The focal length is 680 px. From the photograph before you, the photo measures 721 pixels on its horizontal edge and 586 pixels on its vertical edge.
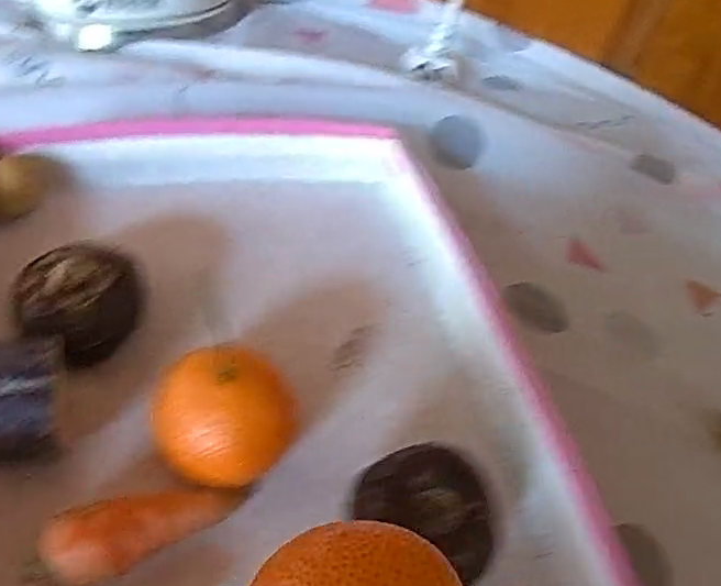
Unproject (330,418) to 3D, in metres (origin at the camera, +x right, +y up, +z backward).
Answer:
(-0.010, -0.041, -0.219)

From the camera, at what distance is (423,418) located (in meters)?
0.228

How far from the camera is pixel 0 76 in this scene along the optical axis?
1.126ft

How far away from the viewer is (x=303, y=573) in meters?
0.095

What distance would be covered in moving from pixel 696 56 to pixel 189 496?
0.502 metres

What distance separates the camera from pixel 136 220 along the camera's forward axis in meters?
0.271

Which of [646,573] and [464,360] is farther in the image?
[464,360]

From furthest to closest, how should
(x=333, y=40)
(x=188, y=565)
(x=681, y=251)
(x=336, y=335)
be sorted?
(x=333, y=40) → (x=681, y=251) → (x=336, y=335) → (x=188, y=565)

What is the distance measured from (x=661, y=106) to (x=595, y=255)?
0.225 metres

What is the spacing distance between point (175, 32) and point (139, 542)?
360mm

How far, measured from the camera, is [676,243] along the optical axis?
1.264 ft

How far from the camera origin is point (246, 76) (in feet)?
1.209

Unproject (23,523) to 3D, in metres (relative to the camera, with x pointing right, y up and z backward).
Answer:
(-0.096, -0.061, -0.166)

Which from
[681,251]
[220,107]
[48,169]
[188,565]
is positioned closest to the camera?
[188,565]

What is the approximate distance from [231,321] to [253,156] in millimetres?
95

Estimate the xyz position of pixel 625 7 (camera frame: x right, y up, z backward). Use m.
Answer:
(0.203, 0.233, -0.470)

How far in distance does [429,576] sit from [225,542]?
0.321 ft

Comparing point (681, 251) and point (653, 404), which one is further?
point (681, 251)

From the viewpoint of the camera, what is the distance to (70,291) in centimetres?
20.3

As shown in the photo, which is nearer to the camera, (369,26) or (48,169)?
(48,169)

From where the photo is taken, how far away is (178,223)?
0.275m

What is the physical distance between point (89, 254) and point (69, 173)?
3.19 inches

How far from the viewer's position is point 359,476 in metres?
0.202
